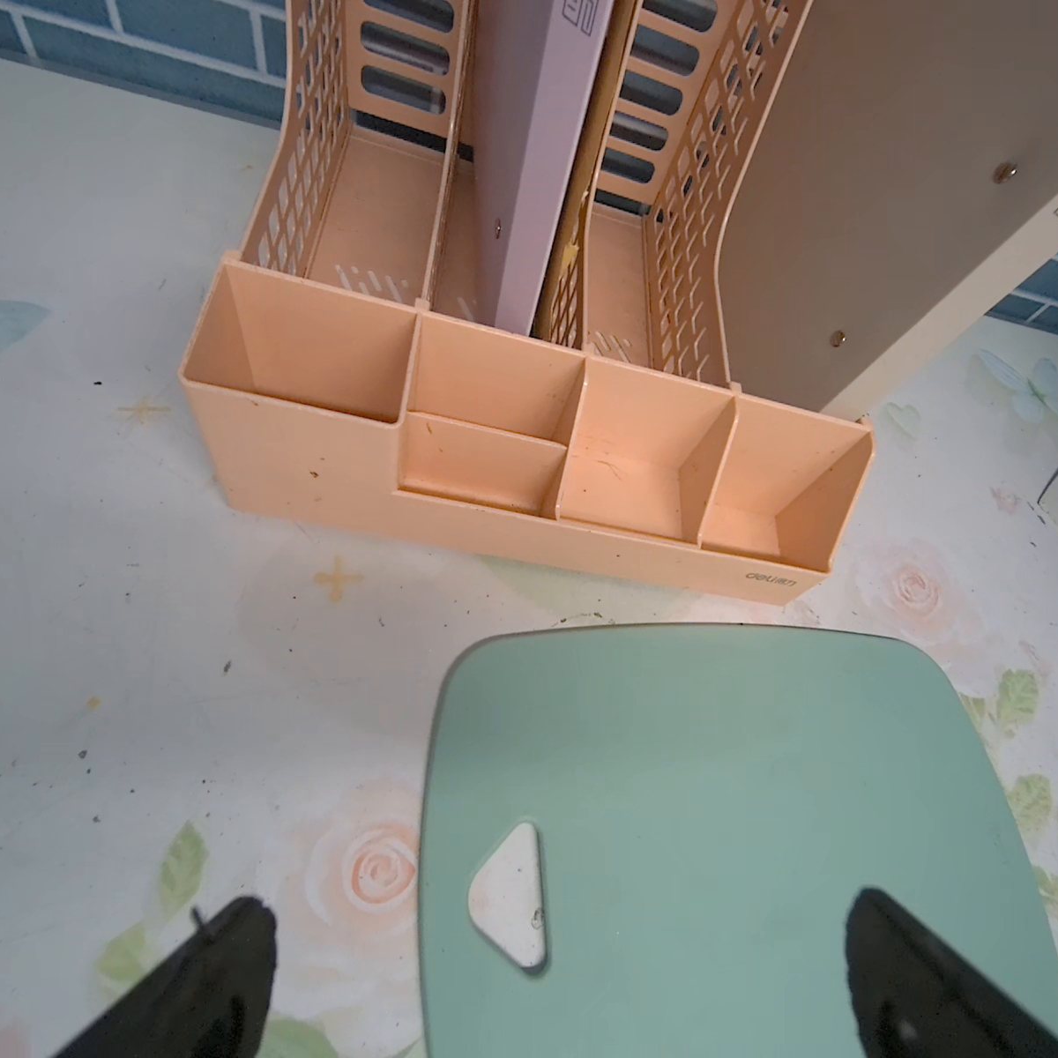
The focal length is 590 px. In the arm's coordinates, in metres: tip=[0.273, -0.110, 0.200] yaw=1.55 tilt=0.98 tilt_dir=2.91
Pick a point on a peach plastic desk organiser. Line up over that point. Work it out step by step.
Peach plastic desk organiser: pixel (525, 457)
Going straight down, the gripper lands at: (427, 899)
Gap right in the picture ≈ 0.023 m
Gap up in the picture ≈ 0.183 m
Picture right, in the arm's axes = (cos(yaw), sin(yaw)) = (cos(1.55), sin(1.55)) = (0.021, 1.000)
Picture up, in the arm's axes = (-sin(yaw), cos(yaw)) = (-1.000, 0.021)
Move = gap right · picture right + gap up · picture up = 0.023 · (0.021, 1.000) + 0.183 · (-1.000, 0.021) = (-0.183, 0.027) m
New position = tip + move = (0.273, -0.110) + (-0.183, 0.027) = (0.090, -0.083) m
Distance to move = √((-0.183)² + 0.027²) = 0.185 m
Already lined up (within 0.02 m)? 0.185 ≥ 0.02, so no
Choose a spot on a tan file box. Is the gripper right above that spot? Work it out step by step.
Tan file box: pixel (920, 182)
Going straight down, the gripper lands at: (427, 899)
Gap right in the picture ≈ 0.179 m
Gap up in the picture ≈ 0.276 m
Picture right, in the arm's axes = (cos(yaw), sin(yaw)) = (cos(1.55), sin(1.55)) = (0.021, 1.000)
Picture up, in the arm's axes = (-sin(yaw), cos(yaw)) = (-1.000, 0.021)
Move = gap right · picture right + gap up · picture up = 0.179 · (0.021, 1.000) + 0.276 · (-1.000, 0.021) = (-0.272, 0.185) m
New position = tip + move = (0.273, -0.110) + (-0.272, 0.185) = (0.001, 0.075) m
Distance to move = √((-0.272)² + 0.185²) = 0.329 m
Lined up (within 0.02 m)? 0.329 ≥ 0.02, so no
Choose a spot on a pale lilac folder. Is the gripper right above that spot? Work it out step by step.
Pale lilac folder: pixel (534, 182)
Going straight down, the gripper lands at: (427, 899)
Gap right in the picture ≈ 0.001 m
Gap up in the picture ≈ 0.231 m
Picture right, in the arm's axes = (cos(yaw), sin(yaw)) = (cos(1.55), sin(1.55)) = (0.021, 1.000)
Picture up, in the arm's axes = (-sin(yaw), cos(yaw)) = (-1.000, 0.021)
Move = gap right · picture right + gap up · picture up = 0.001 · (0.021, 1.000) + 0.231 · (-1.000, 0.021) = (-0.231, 0.006) m
New position = tip + move = (0.273, -0.110) + (-0.231, 0.006) = (0.042, -0.104) m
Distance to move = √((-0.231)² + 0.006²) = 0.231 m
Lined up (within 0.02 m)? 0.231 ≥ 0.02, so no
